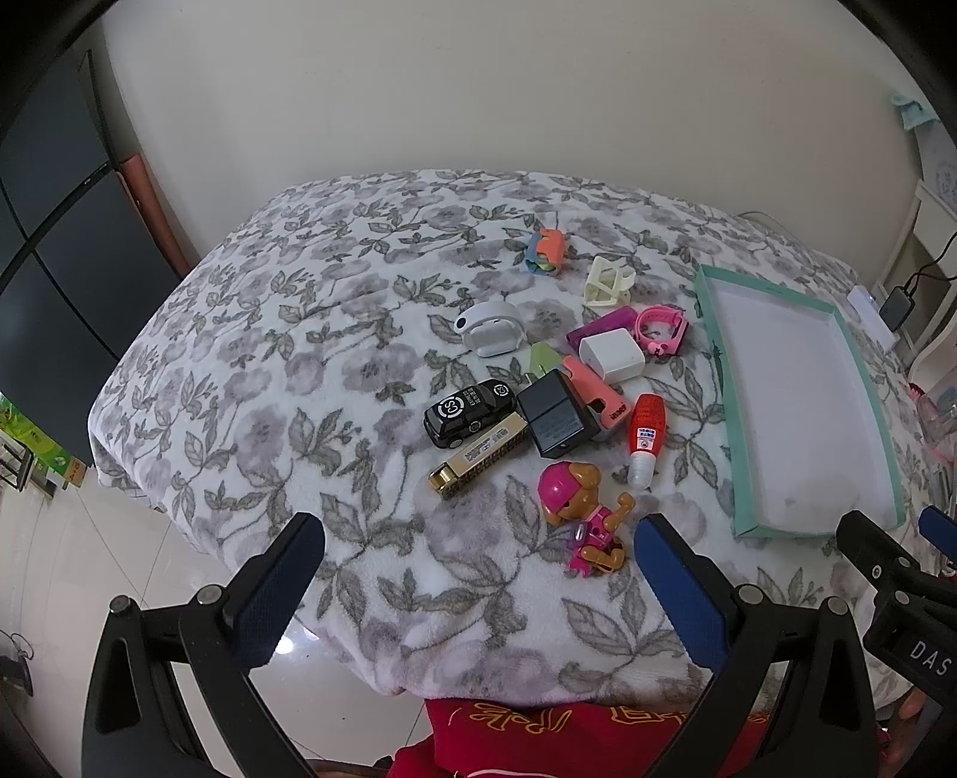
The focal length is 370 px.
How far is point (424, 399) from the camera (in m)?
0.308
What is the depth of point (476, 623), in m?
0.209
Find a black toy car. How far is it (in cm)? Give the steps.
Pixel: (473, 409)
Edge pixels: (428, 435), (508, 387)
Span in pixels = √((508 - 428)² + (435 - 387)²) = 93 px
True span ≈ 7.3 cm
Distance from the camera = focal length × true span / span in pixels = 370 × 7.3 / 93 = 29.0 cm
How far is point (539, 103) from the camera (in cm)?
45.8
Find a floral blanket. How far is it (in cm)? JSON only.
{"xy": [277, 390], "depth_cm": 33.4}
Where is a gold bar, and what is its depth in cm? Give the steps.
Pixel: (463, 465)
Edge pixels: (434, 488), (524, 420)
Span in pixels = √((524 - 434)² + (488 - 420)²) = 113 px
True span ≈ 8.1 cm
Distance from the camera = focal length × true span / span in pixels = 370 × 8.1 / 113 = 26.5 cm
